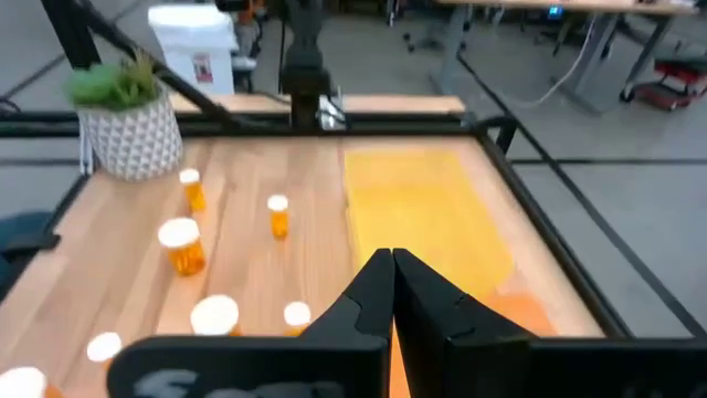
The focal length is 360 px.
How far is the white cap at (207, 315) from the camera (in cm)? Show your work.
Actual size ~ 4.6 cm
Edge pixels: (190, 315), (238, 315)
Size in pixels = 238 - 190 = 48 px
Distance from the camera = focal length * actual size / size in pixels = 360 * 4.6 / 48 = 34.5 cm
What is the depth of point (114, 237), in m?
0.500
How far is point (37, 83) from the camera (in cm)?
258.0
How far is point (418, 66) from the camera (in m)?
3.294
